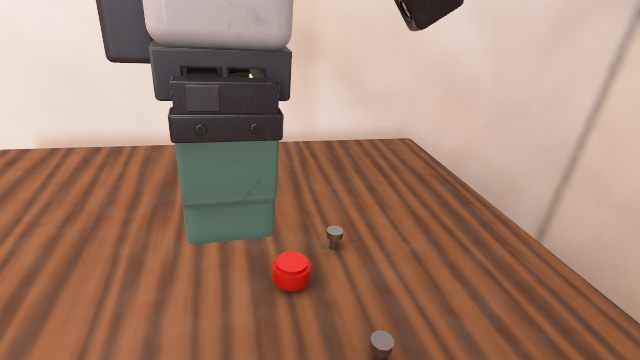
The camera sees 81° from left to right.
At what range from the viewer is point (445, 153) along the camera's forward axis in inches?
51.70

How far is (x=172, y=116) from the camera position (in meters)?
0.132

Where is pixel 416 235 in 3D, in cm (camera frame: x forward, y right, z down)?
(63.6, 16.4, 9.4)

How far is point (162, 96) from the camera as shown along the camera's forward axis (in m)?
0.142

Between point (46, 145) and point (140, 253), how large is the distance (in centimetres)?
63.3

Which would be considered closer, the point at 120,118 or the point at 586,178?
the point at 120,118

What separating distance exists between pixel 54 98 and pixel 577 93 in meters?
1.635

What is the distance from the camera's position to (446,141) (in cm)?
128.9

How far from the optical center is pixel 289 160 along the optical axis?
2.805 ft

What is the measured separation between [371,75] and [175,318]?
0.870m

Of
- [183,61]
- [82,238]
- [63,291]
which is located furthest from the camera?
[82,238]

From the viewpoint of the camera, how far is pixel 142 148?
846mm

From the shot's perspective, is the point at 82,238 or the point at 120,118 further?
the point at 120,118

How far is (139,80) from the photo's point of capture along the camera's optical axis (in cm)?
93.9

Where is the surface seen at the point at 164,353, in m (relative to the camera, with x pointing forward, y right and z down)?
(0.403, -0.168, 0.187)

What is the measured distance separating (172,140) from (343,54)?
38.55 inches

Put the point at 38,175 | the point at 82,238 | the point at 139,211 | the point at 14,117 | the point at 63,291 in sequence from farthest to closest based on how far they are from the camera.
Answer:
the point at 14,117 > the point at 38,175 > the point at 139,211 > the point at 82,238 > the point at 63,291

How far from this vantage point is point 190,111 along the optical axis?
0.134 m

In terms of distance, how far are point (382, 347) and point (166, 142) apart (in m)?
0.851

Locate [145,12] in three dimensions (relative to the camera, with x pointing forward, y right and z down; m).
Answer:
(0.131, -0.061, -0.059)

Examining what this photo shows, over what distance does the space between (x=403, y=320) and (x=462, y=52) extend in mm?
941

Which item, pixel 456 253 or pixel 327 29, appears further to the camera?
pixel 327 29

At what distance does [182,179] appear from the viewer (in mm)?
145
